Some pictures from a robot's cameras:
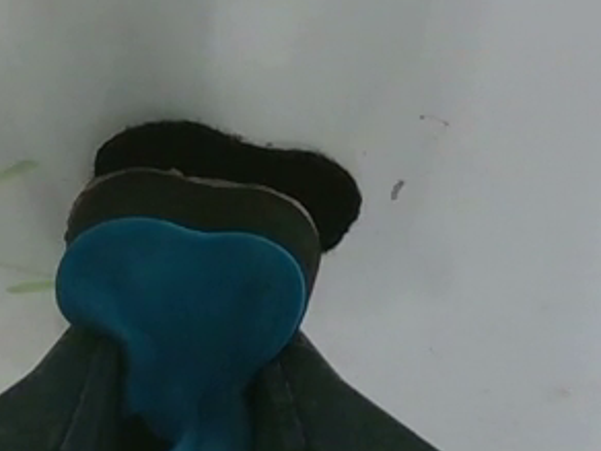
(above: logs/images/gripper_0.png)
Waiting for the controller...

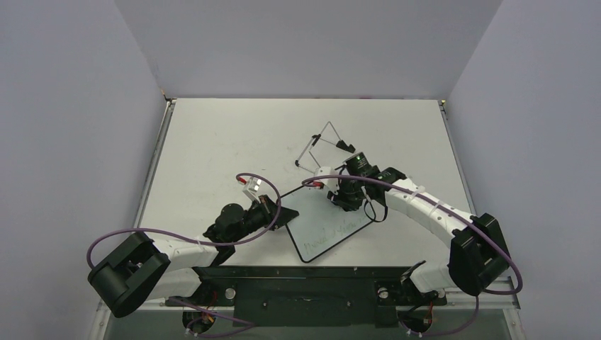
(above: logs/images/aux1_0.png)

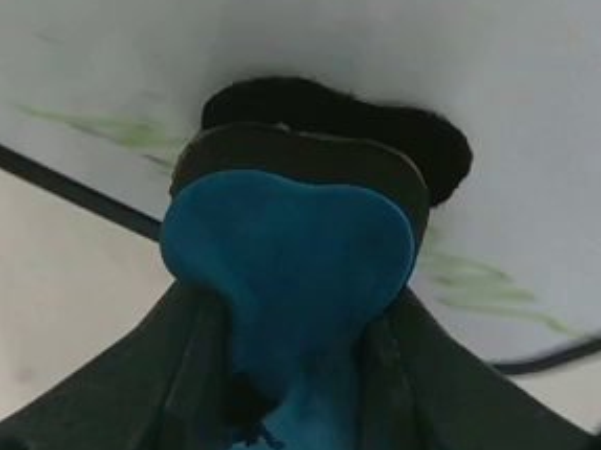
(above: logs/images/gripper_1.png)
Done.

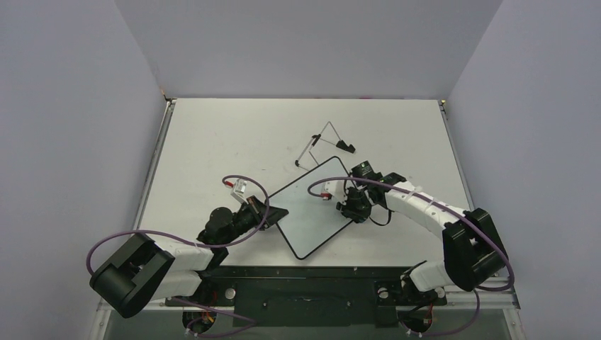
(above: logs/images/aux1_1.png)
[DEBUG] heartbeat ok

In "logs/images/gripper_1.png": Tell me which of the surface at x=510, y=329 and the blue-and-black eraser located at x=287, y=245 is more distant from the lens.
The surface at x=510, y=329
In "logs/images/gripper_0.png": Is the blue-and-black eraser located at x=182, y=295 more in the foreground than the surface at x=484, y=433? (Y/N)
Y
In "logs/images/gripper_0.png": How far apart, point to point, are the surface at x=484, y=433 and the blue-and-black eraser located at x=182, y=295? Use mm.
103 mm
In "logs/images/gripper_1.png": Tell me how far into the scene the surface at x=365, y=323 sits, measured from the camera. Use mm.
121 mm
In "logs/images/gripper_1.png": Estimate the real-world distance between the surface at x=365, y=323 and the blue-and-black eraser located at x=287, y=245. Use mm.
15 mm
